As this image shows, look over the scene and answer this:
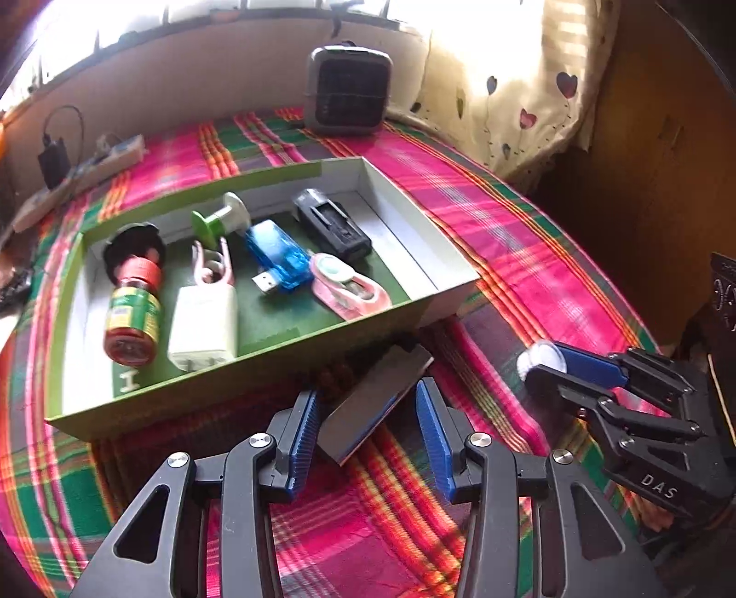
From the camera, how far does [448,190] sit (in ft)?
0.932

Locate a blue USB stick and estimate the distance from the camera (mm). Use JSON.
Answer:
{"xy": [276, 257], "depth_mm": 158}

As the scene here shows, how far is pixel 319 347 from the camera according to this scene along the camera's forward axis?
0.389 feet

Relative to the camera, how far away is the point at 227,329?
12.2cm

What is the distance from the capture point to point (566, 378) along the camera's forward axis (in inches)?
4.55

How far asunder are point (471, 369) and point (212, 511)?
6.12 inches

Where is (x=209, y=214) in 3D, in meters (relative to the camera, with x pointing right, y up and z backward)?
(-0.118, 0.075, -0.181)

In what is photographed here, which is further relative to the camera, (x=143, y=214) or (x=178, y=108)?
(x=178, y=108)

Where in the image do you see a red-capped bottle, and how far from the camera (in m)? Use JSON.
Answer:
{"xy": [134, 313], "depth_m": 0.103}

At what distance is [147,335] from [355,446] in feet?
0.371

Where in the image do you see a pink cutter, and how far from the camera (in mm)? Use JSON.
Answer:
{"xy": [350, 287], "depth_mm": 150}

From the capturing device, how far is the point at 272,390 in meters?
0.129

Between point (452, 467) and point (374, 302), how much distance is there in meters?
0.090

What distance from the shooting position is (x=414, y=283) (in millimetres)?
185

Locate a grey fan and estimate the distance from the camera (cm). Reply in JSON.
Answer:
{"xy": [350, 92], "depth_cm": 28.8}

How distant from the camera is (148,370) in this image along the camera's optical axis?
116 mm

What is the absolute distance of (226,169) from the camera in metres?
0.246

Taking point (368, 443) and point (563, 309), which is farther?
point (563, 309)

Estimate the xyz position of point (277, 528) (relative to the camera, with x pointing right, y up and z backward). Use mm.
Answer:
(-39, -92, -91)

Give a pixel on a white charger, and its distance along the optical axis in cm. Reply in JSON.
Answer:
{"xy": [205, 322], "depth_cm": 11.9}

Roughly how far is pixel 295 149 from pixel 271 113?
0.198 m

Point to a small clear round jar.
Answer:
[541, 356]

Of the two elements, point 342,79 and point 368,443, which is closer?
point 368,443
